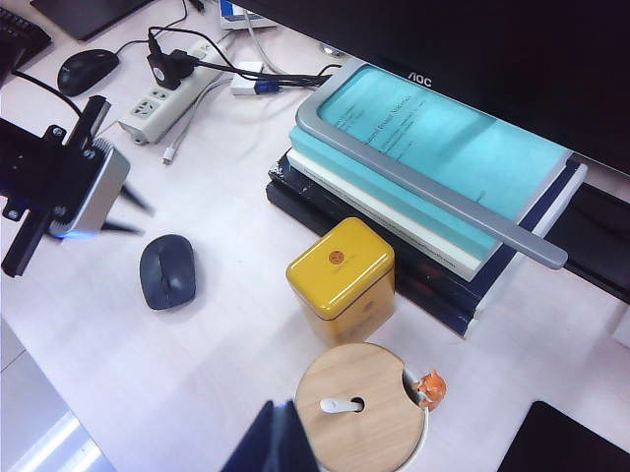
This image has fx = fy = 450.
**Is it a move to the right to line the TCP up with the yellow tin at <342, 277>? True or false?**
true

**What translation, sideways and vertical only, points the jaws at the wooden lid at <372, 440>?**
right 46 mm, down 236 mm

**At what distance from the camera does the wooden lid at <372, 440> appear?**
348 mm

**How much farther forward along the approach axis is the yellow tin than the fingertips?**
231 mm

